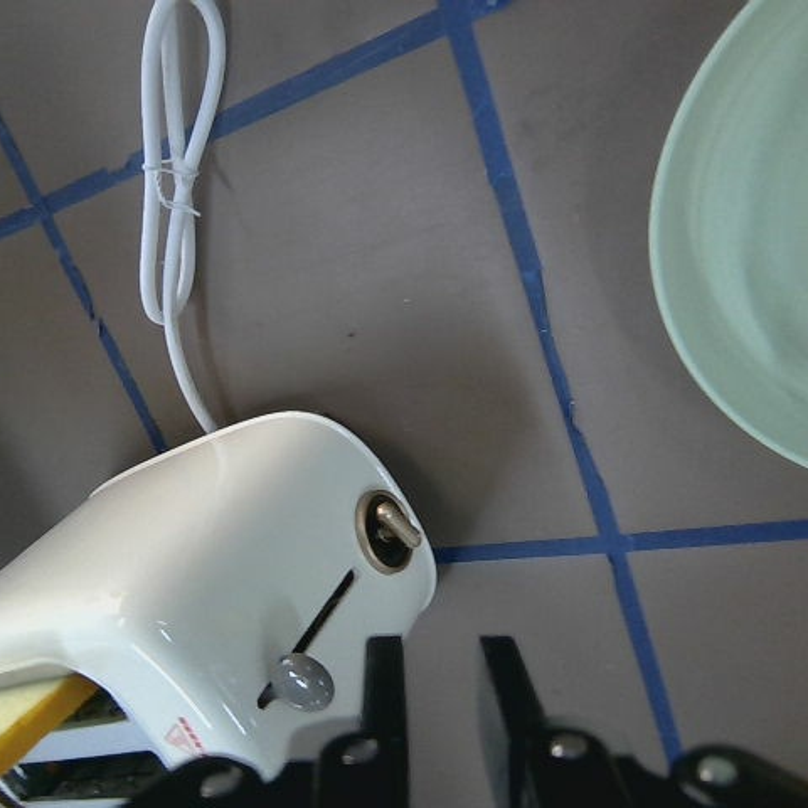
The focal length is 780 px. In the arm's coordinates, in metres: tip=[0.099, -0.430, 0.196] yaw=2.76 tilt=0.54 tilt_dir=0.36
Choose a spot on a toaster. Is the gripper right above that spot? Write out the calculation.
Toaster: pixel (217, 584)
Going straight down, the gripper lands at: (602, 350)
Gap right in the picture ≈ -0.115 m
Gap up in the picture ≈ -0.065 m
Picture right, in the arm's axes = (cos(yaw), sin(yaw)) = (cos(2.76), sin(2.76)) = (-0.928, 0.372)
Picture up, in the arm's axes = (-sin(yaw), cos(yaw)) = (-0.372, -0.928)
Move = gap right × picture right + gap up × picture up = -0.115 × (-0.928, 0.372) + (-0.065) × (-0.372, -0.928) = (0.131, 0.018) m
Target = tip + move = (0.099, -0.430) + (0.131, 0.018) = (0.230, -0.412) m
Length of the move = √(0.131² + 0.018²) = 0.132 m
Lined up (within 0.02 m)? 0.132 ≥ 0.02, so no
